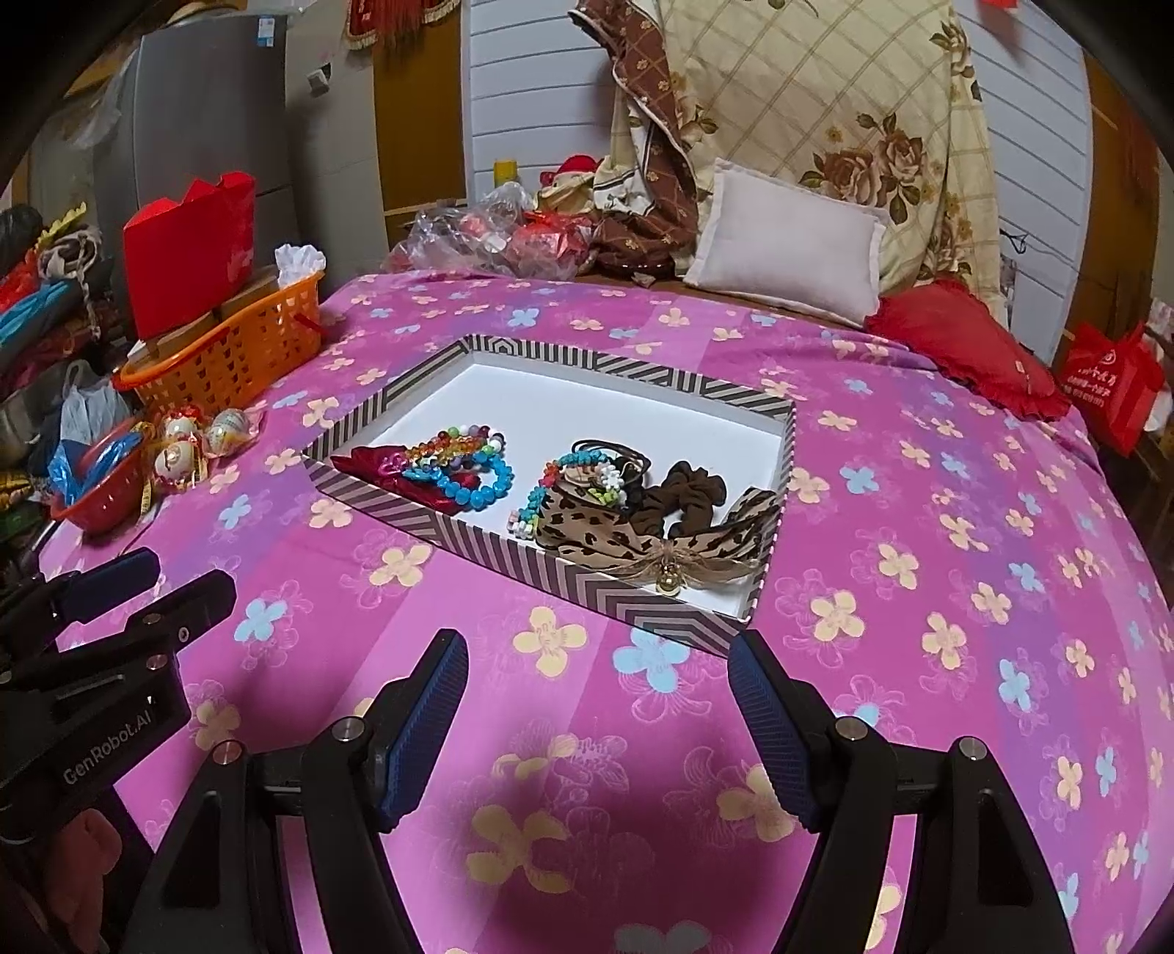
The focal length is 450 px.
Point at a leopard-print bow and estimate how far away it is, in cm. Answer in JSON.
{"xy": [593, 538], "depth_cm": 23.9}
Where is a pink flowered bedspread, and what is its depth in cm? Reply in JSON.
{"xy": [960, 577], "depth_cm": 24.9}
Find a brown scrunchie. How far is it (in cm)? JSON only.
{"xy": [690, 492], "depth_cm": 26.8}
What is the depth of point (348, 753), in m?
0.066
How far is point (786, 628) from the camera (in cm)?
23.1
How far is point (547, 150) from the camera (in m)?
0.892
